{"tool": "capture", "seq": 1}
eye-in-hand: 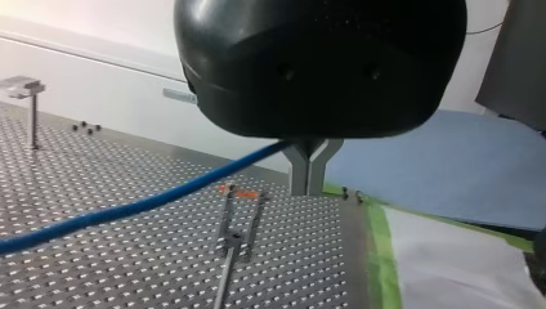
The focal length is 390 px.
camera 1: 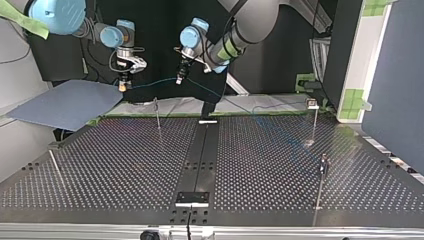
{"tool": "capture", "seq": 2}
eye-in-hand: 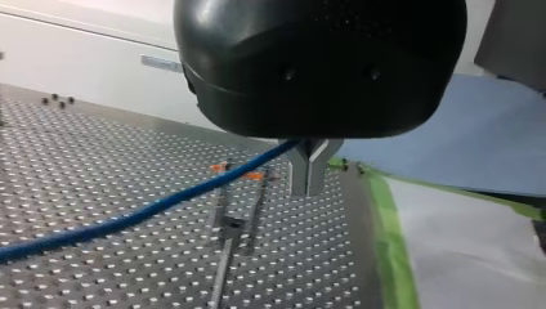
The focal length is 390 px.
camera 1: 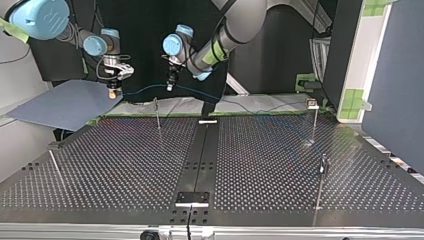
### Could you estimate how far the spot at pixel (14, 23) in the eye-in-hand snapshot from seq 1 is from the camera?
129.3 cm

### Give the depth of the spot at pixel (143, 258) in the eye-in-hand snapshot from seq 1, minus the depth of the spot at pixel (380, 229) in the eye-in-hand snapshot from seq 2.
-8.2 cm

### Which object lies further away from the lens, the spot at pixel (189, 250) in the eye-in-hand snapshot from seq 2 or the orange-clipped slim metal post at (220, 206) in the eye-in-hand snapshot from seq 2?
the spot at pixel (189, 250) in the eye-in-hand snapshot from seq 2

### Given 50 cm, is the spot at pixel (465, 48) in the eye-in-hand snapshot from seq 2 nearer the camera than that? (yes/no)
no

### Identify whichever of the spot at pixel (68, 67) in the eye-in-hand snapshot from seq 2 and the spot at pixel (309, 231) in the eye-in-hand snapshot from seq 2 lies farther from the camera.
the spot at pixel (68, 67) in the eye-in-hand snapshot from seq 2

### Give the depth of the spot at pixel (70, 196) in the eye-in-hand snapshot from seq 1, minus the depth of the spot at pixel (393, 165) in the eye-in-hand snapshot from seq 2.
-23.6 cm

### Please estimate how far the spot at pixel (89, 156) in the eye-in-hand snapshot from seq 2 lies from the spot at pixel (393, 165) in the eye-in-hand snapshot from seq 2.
53.6 cm

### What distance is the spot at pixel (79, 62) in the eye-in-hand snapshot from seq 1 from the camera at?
120.8 cm

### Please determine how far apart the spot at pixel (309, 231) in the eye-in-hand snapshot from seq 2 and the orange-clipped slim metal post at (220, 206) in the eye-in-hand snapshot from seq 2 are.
25.7 cm

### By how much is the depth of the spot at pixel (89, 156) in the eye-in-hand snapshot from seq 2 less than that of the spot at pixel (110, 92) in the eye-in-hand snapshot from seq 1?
69.3 cm

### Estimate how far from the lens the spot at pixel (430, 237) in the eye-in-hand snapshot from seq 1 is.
67.2 cm

